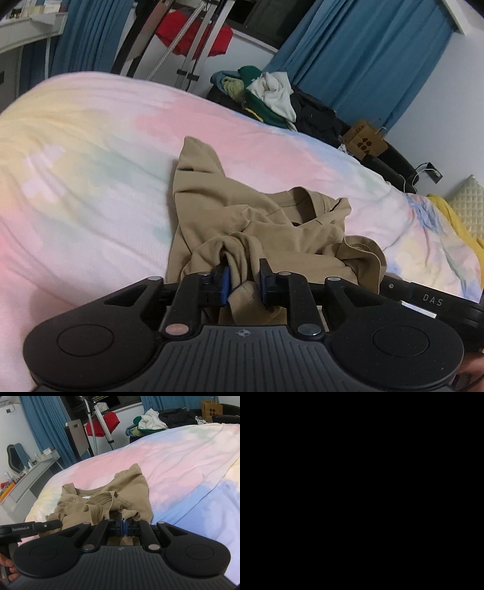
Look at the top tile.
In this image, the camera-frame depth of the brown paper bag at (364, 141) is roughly 61.0 inches.
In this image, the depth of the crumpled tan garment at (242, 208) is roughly 6.4 inches.
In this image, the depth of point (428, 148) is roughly 53.0 inches.
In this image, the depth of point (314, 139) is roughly 21.4 inches.
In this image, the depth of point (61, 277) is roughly 4.5 inches.
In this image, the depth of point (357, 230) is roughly 14.6 inches.
